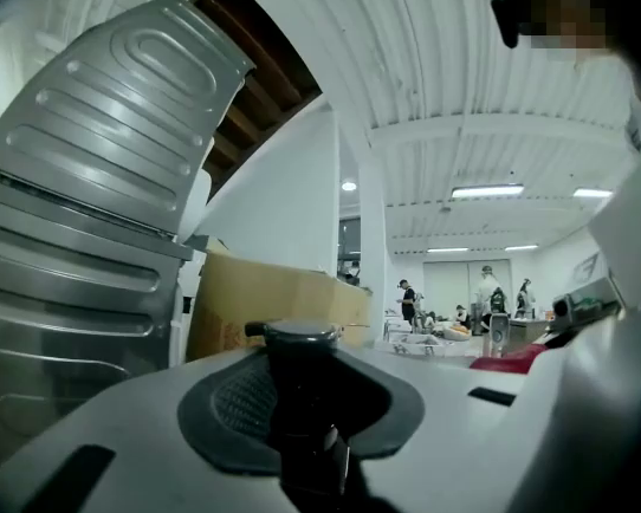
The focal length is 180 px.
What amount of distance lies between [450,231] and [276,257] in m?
4.629

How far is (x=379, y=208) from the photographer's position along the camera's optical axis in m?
1.888

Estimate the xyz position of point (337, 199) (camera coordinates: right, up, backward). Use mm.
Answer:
(119, 386, -1176)

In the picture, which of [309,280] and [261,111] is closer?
[309,280]

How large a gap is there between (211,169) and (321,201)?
3.802ft

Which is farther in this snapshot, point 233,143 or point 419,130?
point 419,130

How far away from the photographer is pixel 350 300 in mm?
511

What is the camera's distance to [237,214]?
1.487 m

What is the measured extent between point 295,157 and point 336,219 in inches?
27.54

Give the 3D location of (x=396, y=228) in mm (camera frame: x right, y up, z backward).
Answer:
(1914, 691, -4340)

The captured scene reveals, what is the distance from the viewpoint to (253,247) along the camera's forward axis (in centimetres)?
129.8

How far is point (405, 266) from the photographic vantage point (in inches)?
186.69

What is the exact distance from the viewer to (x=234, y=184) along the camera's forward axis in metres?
1.625

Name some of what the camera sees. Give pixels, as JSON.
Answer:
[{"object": "soap dispenser", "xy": [302, 404]}]

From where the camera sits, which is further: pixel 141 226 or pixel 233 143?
pixel 233 143

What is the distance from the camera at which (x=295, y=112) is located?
4.359ft

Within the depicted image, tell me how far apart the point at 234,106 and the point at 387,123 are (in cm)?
158.6

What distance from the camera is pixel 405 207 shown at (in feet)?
10.963
